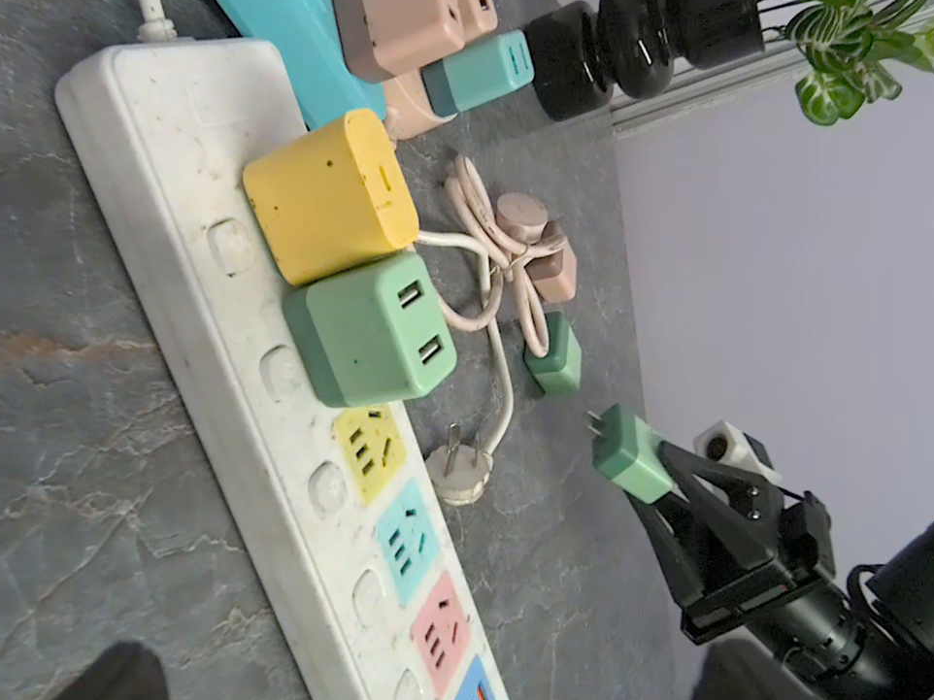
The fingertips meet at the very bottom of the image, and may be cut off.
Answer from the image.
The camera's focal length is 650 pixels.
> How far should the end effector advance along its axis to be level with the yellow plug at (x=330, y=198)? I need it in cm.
13.0 cm
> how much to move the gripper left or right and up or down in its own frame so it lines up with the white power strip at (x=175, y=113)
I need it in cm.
left 7.3 cm and up 4.8 cm
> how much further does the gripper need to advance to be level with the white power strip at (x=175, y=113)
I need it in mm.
136 mm
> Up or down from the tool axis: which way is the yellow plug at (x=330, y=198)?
up
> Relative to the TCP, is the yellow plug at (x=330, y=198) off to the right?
no
